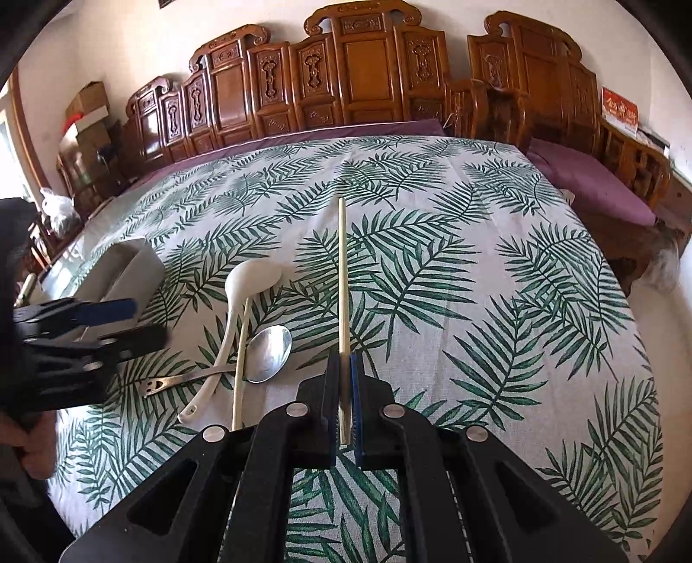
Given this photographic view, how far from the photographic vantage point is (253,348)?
19.3 centimetres

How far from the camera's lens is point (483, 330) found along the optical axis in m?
0.182

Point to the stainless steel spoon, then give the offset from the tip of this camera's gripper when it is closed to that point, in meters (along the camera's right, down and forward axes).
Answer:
(268, 353), offset (-0.056, 0.008, 0.056)

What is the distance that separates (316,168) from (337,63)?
35.76 inches

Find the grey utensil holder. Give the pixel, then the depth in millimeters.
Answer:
(134, 269), 233 millimeters

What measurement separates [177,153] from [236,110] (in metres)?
0.525

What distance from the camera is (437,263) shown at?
0.233 metres

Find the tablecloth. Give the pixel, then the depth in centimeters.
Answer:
(498, 282), 20.9 centimeters

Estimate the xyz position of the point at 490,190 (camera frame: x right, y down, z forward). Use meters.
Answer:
(0.204, -0.142, 0.313)

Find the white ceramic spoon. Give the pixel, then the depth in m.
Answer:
[242, 299], 0.219 m

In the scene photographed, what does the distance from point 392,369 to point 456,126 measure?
2.947ft

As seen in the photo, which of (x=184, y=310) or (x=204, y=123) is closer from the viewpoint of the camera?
(x=184, y=310)

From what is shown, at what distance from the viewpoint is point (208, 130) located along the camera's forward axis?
3.755ft

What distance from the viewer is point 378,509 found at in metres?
0.114

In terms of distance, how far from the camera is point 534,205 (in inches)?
11.15

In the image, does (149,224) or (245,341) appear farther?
(149,224)

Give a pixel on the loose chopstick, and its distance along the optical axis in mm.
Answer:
(241,355), 190 mm

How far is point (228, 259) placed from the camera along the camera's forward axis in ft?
0.921

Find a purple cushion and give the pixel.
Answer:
(597,186)

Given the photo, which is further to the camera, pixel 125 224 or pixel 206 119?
pixel 206 119

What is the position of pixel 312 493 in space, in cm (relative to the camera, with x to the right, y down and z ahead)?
(-1.9, 12.0, 12.5)

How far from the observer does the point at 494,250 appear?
23.4 cm

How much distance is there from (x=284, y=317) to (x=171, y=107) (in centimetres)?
174.9
